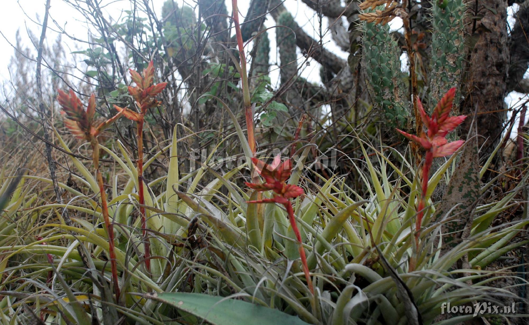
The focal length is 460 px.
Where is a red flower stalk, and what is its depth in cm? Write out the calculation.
Location: (90, 134)
Edge pixels: (71, 91), (119, 297)
Apparent size = sqrt((119 - 71)**2 + (297 - 91)**2) = 212 px
True size ~ 29.6 cm
Distance from the camera = focal length * true size / apparent size = 460 * 29.6 / 212 = 64.2 cm
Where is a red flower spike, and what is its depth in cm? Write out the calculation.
Location: (434, 143)
Edge pixels: (411, 267), (452, 87)
Apparent size = sqrt((452 - 411)**2 + (267 - 87)**2) = 185 px
True size ~ 24.9 cm
Distance from the camera = focal length * true size / apparent size = 460 * 24.9 / 185 = 61.9 cm
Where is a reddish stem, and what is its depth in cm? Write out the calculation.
Location: (142, 195)
Edge pixels: (141, 113), (147, 271)
Apparent size = sqrt((147 - 141)**2 + (271 - 113)**2) = 158 px
True size ~ 27.2 cm
Distance from the camera = focal length * true size / apparent size = 460 * 27.2 / 158 = 79.2 cm
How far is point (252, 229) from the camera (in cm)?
81.8
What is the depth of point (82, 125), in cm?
64.7
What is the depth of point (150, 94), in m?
0.747
